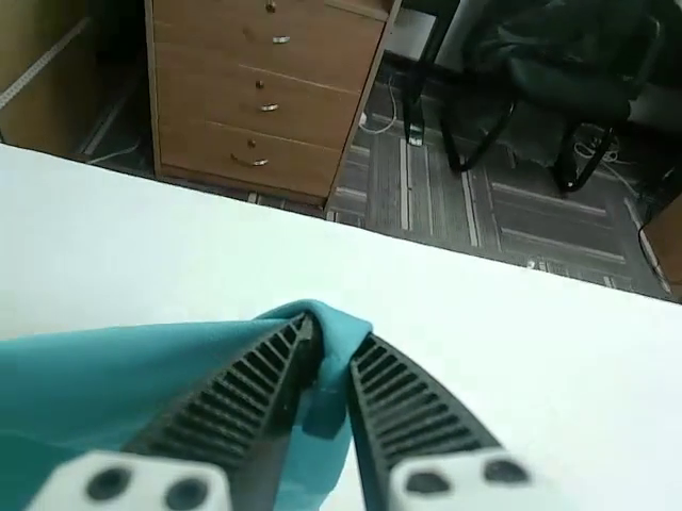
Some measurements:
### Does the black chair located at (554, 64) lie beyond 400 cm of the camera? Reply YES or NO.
NO

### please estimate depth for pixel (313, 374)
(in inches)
4.9

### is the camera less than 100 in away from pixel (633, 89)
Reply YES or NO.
YES

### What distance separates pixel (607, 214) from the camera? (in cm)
181.1

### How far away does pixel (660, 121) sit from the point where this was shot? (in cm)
208.7

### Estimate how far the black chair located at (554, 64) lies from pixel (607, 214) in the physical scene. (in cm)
59.7

